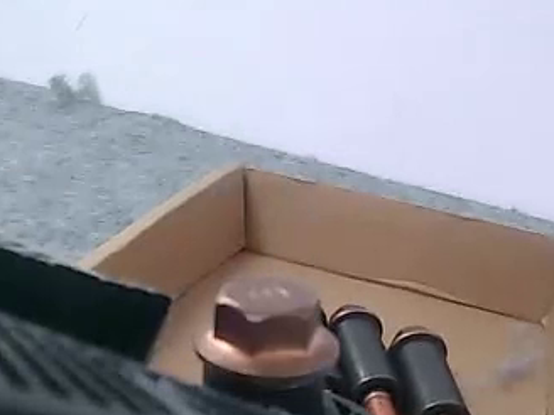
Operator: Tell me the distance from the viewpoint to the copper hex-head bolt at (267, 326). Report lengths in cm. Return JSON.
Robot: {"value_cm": 9.8}
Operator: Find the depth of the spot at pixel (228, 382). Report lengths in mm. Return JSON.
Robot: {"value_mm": 100}
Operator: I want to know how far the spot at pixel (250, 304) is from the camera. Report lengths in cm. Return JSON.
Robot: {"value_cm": 10.1}
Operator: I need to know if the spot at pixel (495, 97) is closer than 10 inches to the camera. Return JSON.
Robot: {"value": false}
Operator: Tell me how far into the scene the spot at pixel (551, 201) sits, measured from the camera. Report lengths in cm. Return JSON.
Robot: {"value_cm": 43.4}
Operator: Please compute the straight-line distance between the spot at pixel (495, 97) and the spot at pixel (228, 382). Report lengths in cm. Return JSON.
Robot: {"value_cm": 36.4}
